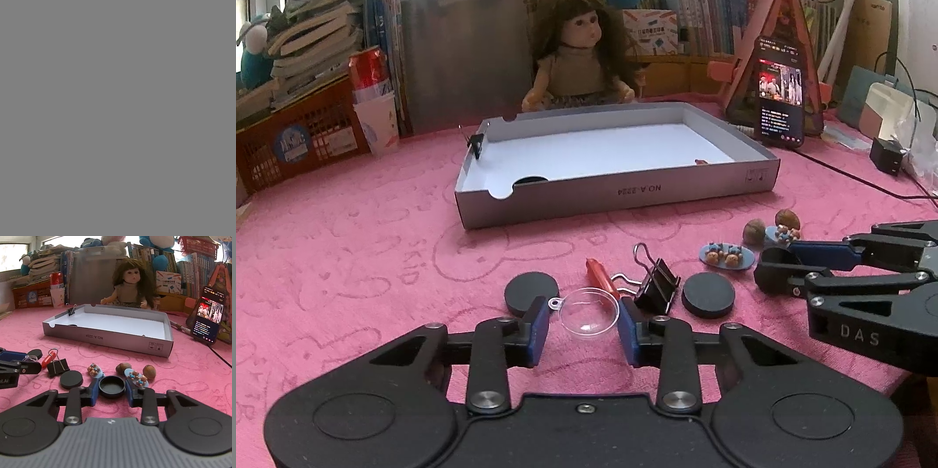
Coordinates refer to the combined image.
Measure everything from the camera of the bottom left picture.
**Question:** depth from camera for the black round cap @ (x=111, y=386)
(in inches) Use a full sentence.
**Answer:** The black round cap @ (x=111, y=386) appears at a camera distance of 6.1 in.

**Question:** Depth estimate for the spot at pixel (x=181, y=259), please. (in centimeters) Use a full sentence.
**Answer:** From the lens, the spot at pixel (x=181, y=259) is about 51.5 cm away.

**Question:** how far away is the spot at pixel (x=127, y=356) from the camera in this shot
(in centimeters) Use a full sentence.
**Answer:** Measured from the camera, the spot at pixel (x=127, y=356) is 24.3 cm away.

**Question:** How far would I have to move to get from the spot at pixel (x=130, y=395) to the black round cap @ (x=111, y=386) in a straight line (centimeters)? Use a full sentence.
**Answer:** The spot at pixel (x=130, y=395) and the black round cap @ (x=111, y=386) are 5.4 cm apart.

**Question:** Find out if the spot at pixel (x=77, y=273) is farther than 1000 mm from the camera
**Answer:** no

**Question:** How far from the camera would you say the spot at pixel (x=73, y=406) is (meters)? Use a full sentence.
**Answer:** The spot at pixel (x=73, y=406) appears at a camera distance of 0.070 m.

